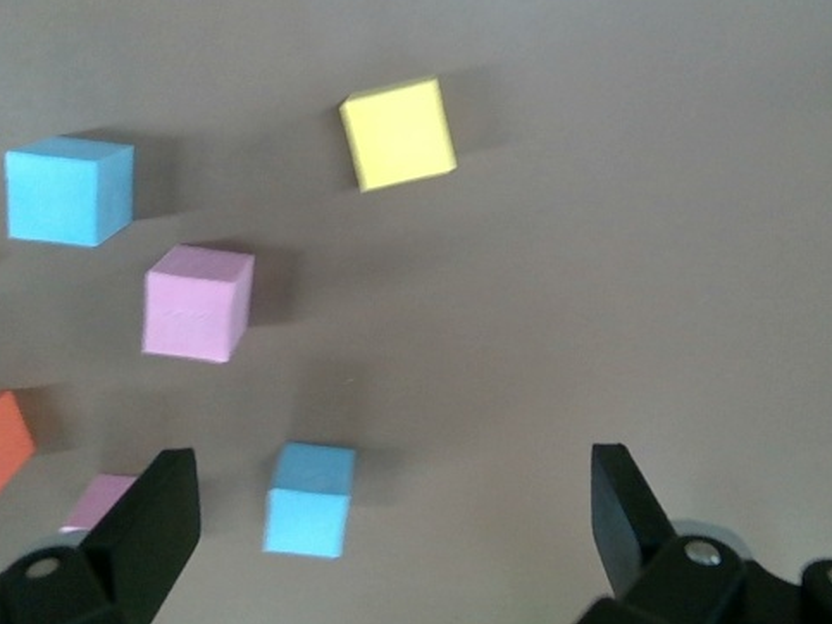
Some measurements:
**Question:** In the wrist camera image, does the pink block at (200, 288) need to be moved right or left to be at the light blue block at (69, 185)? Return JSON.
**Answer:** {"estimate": "left"}

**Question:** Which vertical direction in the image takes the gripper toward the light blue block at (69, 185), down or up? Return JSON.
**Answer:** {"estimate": "up"}

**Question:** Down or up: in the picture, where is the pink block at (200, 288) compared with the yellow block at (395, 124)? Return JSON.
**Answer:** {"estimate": "down"}

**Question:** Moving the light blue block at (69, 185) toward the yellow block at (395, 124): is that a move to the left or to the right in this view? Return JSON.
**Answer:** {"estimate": "right"}

